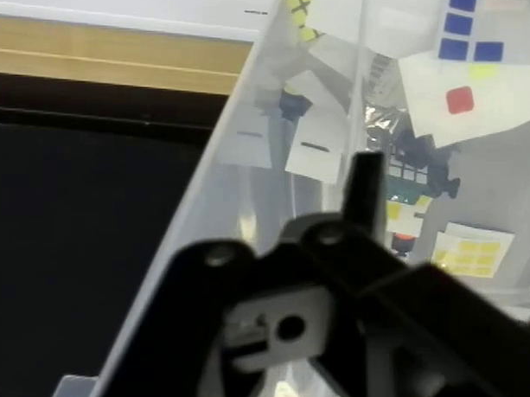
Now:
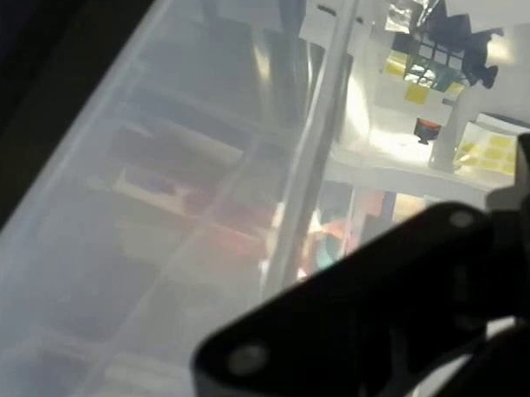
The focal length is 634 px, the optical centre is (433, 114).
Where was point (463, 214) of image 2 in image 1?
on the gripper
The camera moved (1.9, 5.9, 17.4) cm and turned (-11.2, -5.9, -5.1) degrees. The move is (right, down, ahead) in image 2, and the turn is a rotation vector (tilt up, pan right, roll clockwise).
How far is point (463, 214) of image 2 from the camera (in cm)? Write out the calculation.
Match in image 1: it moves with the camera, so can't triangulate
Depth ≈ 12.1 cm
